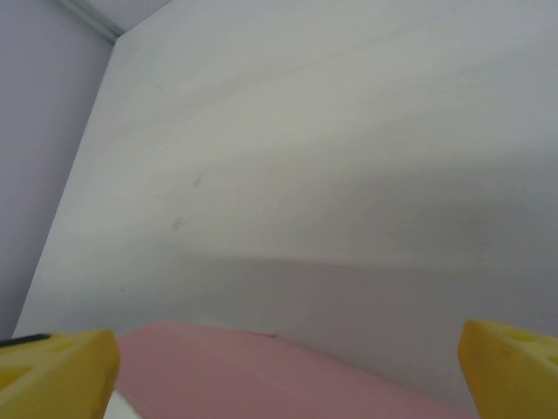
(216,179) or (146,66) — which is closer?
(216,179)

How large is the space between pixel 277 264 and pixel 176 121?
0.265m

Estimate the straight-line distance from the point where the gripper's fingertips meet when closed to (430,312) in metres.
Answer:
0.140

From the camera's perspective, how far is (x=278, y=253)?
278 mm

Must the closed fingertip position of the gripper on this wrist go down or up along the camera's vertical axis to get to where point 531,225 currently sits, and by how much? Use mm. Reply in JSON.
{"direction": "up", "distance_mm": 27}

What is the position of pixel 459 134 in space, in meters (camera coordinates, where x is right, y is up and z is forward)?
(0.118, 0.049, 0.224)

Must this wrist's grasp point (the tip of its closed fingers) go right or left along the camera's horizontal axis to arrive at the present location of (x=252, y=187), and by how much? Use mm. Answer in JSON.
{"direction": "left", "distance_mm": 28}

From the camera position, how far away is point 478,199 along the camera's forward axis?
0.672ft

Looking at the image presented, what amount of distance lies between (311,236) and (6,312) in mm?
552

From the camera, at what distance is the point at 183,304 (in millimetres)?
324

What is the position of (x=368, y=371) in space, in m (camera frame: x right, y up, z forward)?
(0.054, -0.100, 0.209)

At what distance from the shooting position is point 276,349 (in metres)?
0.220

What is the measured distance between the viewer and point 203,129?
39.9 cm

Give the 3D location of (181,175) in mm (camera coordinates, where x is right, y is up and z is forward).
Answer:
(-115, 38, 394)

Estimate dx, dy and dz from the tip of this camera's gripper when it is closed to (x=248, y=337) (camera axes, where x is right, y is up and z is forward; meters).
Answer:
(-0.024, -0.057, 0.151)

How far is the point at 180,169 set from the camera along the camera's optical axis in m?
0.399

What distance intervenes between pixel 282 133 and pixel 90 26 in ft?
1.929

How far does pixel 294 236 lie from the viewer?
0.274 m

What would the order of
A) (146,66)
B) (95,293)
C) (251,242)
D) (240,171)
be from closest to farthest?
(251,242)
(240,171)
(95,293)
(146,66)

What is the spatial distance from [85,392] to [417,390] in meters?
0.176

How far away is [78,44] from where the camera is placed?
0.650 meters

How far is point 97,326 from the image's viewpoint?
0.396 metres

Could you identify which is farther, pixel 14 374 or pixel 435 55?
pixel 435 55

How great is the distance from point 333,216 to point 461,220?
8.8cm

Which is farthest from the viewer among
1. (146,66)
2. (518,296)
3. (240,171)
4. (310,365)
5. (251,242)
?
(146,66)

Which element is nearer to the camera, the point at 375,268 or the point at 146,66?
the point at 375,268

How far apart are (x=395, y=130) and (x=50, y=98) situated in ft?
2.059
